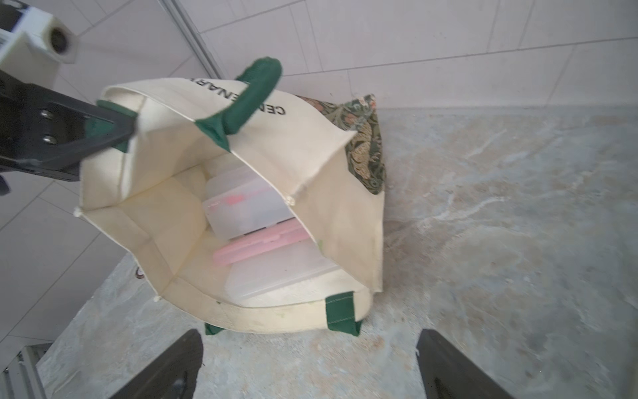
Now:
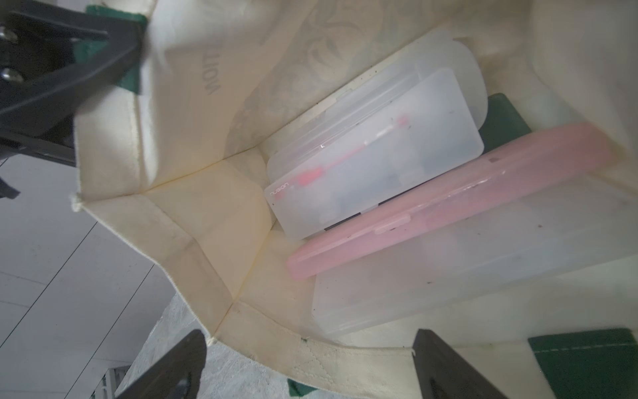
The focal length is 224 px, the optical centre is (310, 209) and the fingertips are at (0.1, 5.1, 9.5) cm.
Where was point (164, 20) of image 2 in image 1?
[148, 116]
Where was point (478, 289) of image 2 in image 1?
[309, 274]
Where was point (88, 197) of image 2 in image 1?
[85, 208]
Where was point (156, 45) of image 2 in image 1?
[141, 129]
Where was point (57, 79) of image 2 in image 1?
[80, 145]
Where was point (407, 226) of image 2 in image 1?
[278, 240]
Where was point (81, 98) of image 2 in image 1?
[90, 152]
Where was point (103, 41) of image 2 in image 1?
[108, 123]
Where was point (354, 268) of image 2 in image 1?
[253, 260]
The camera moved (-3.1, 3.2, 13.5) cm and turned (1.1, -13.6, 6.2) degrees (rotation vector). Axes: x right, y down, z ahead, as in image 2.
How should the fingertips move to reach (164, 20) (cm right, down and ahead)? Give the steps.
Match in image 1: (148, 116)
Lens distortion: small
With the camera's turn undone = (148, 116) rotated by (-1.1, 13.6, -6.2) degrees = (212, 145)
Disparity in y = 145 - 20 = 125 px
Pixels from centre = 145 - 209 = -64 px
Depth = (focal length * move down - pixels from centre * move ahead) / disparity = (224 * 3.2 - (-64) * 13.5) / 125 = (716.8 - (-864)) / 125 = 1580.8 / 125 = 12.6 cm
Right of the camera: about -8.2 cm
Down from the camera: about -9.9 cm
From the fingertips = (right, down, depth) - fingertips = (-8.2, -9.9, 12.6) - (0.1, 5.1, 9.5) = (-8.3, -15.0, 3.1) cm
Between the fingers? no
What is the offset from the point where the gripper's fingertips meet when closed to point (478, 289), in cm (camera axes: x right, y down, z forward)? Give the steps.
Match in image 1: (309, 274)
Lens distortion: small
With the camera's turn undone = (309, 274) rotated by (-1.1, 13.6, -6.2) degrees = (371, 278)
Disparity in x = 371 - 478 = -107 px
Pixels from centre = 371 - 310 = 61 px
Depth = (focal length * move right - pixels from centre * move ahead) / disparity = (224 * (-3.1) - 61 * 13.5) / (-107) = (-694.4 - 823.5) / (-107) = -1517.9 / (-107) = 14.2 cm
Right of the camera: about 10.8 cm
Down from the camera: about 4.7 cm
From the fingertips = (right, down, depth) - fingertips = (10.8, 4.7, 14.2) - (0.1, 5.1, 9.5) = (10.7, -0.4, 4.7) cm
Between the fingers? no
